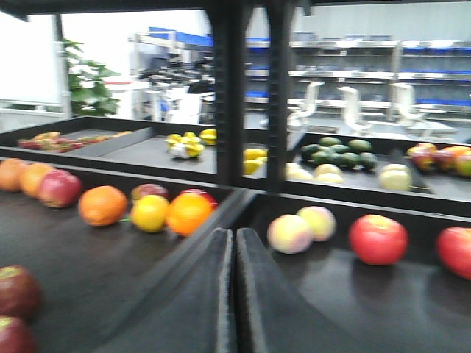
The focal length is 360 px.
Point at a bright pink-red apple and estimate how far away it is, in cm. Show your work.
Position in the image: (59, 190)
Opposite edges: (50, 207), (69, 173)
Apparent size = sqrt((69 - 50)^2 + (207 - 173)^2) = 39 px
Actual size ≈ 9.4 cm
Depth = focal length * actual size / apparent size = 360 * 9.4 / 39 = 86.8 cm
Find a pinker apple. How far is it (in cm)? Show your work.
Position in the image: (453, 240)
Opposite edges: (453, 227), (453, 272)
Apparent size = 272 - 227 = 45 px
Actual size ≈ 7.9 cm
Depth = focal length * actual size / apparent size = 360 * 7.9 / 45 = 63.2 cm
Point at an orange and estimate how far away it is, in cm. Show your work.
Position in the image: (101, 204)
Opposite edges: (103, 185), (103, 225)
Apparent size = 225 - 185 = 40 px
Actual size ≈ 9.0 cm
Depth = focal length * actual size / apparent size = 360 * 9.0 / 40 = 81.0 cm
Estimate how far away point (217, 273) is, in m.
0.088
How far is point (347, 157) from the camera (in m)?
1.289
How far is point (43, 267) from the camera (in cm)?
66.4
